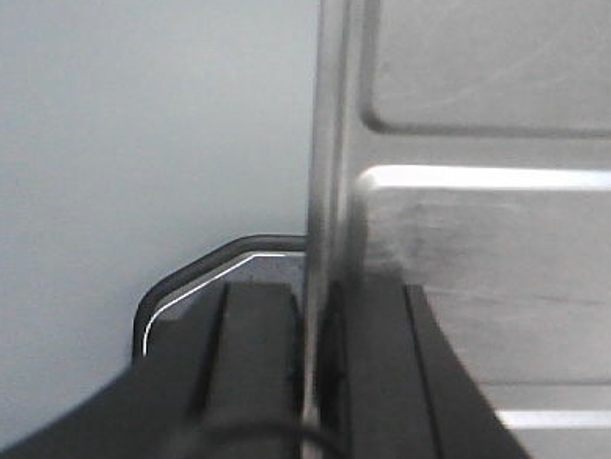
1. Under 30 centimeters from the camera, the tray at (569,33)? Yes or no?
yes
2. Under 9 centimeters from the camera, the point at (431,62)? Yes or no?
no
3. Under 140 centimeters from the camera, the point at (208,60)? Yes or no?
yes
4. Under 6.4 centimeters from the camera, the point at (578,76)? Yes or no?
no
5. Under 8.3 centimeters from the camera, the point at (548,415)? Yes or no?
no
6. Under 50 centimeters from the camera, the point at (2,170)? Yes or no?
no
